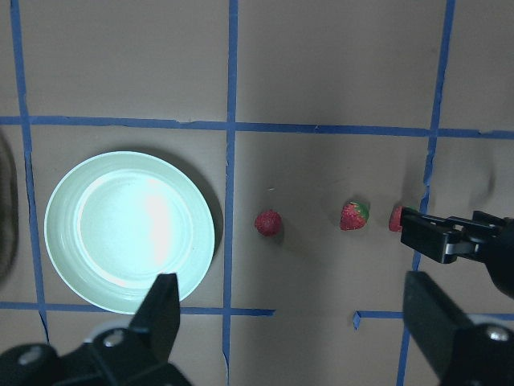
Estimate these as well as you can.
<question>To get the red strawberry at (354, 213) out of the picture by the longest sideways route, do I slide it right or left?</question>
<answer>Left.</answer>
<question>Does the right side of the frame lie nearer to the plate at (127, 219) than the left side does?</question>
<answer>No.</answer>
